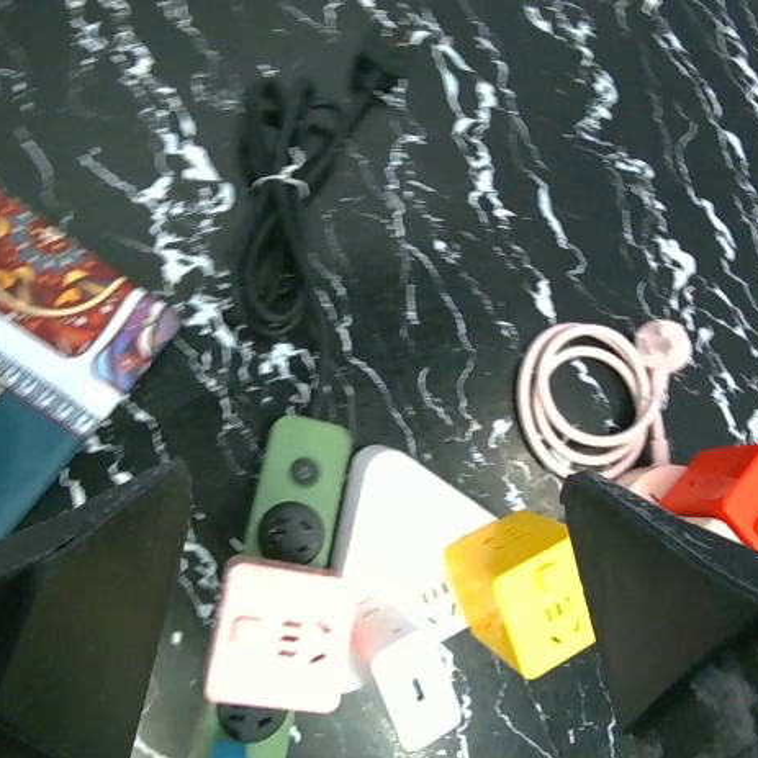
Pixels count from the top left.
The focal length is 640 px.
Which is closer to your fingertips, the patterned strip at (2,270) or the green strip at (293,491)?
green strip
The gripper needs to line up with the pink cube; what side-to-side move does that take, in mm? Digits only. Use signs: + is right.
-49
camera to the pink cube distance pls
(Unit: mm) Digits only.
284
